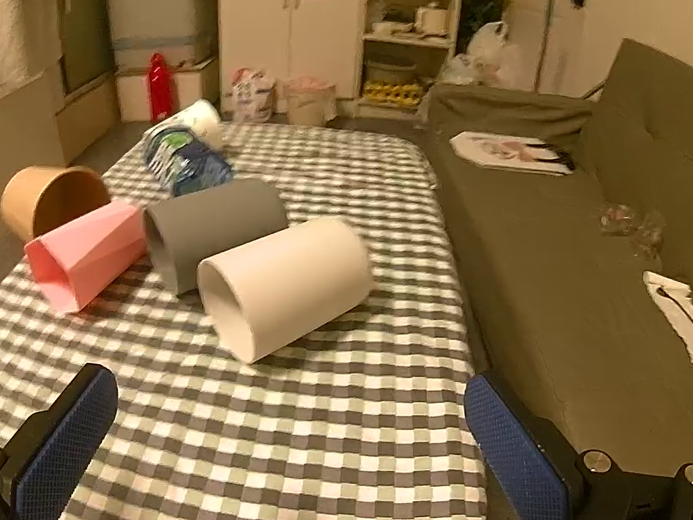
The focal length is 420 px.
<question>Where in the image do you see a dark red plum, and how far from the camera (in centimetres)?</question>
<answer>Dark red plum not found.</answer>
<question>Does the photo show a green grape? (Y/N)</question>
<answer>N.</answer>
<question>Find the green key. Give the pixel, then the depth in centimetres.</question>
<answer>Can't see any green key.</answer>
<question>Can you see a white cup? (Y/N)</question>
<answer>Y.</answer>
<question>Find a grey cup and give the pixel.</question>
<answer>(215,227)</answer>
